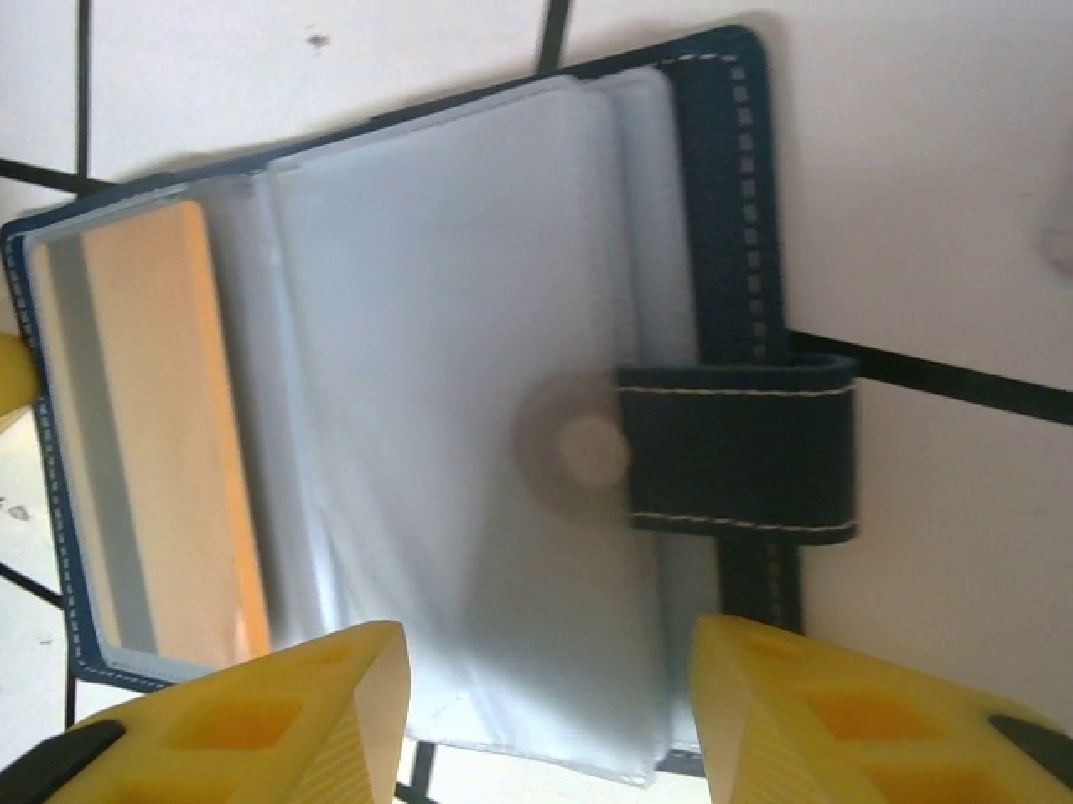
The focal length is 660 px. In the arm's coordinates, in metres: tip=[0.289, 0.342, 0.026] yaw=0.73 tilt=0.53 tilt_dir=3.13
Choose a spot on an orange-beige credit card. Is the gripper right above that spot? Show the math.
Orange-beige credit card: at (168, 436)
Going straight down, the gripper lands at: (559, 643)
Gap right in the picture ≈ -0.077 m
Gap up in the picture ≈ 0.027 m
Picture right, in the arm's axes = (cos(yaw), sin(yaw)) = (cos(0.73), sin(0.73)) = (0.745, 0.667)
Picture up, in the arm's axes = (-sin(yaw), cos(yaw)) = (-0.667, 0.745)
Move = gap right * picture right + gap up * picture up = -0.077 * (0.745, 0.667) + 0.027 * (-0.667, 0.745) = (-0.075, -0.031) m
Goal = tip + move = (0.289, 0.342) + (-0.075, -0.031) = (0.214, 0.311) m
Length of the move = sqrt((-0.075)^2 + (-0.031)^2) = 0.081 m
Lined up (within 0.02 m)? 0.081 >= 0.02, so no
